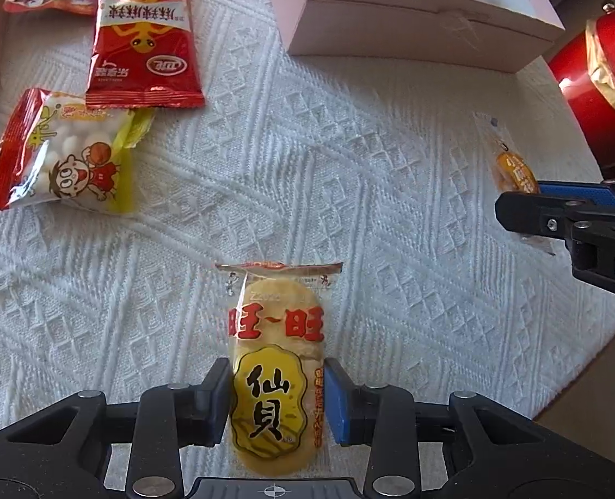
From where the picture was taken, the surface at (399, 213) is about 236 millimeters away.
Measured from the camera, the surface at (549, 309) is 261 millimeters away.
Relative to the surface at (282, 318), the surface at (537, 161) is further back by 144 millimeters.
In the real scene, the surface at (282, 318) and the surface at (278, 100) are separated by 144 millimeters, point to point.
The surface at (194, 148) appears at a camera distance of 210 millimeters.
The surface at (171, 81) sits 204 millimeters from the camera.
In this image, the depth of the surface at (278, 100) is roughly 228 millimeters.
